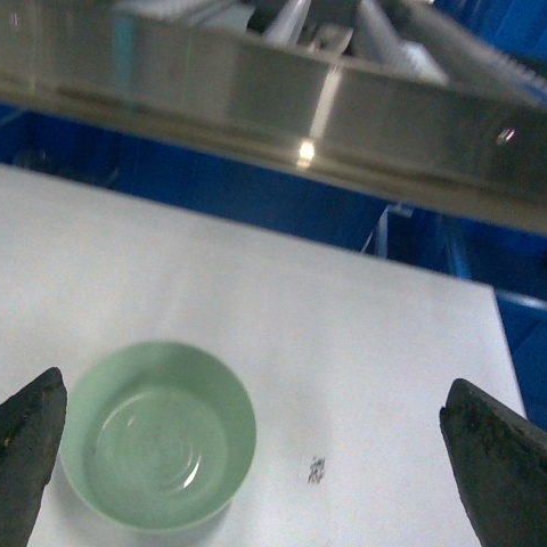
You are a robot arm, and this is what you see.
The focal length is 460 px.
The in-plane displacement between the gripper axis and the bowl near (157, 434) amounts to 5.1 centimetres left and 17.9 centimetres down.
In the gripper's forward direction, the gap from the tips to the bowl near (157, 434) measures 14.3 centimetres.
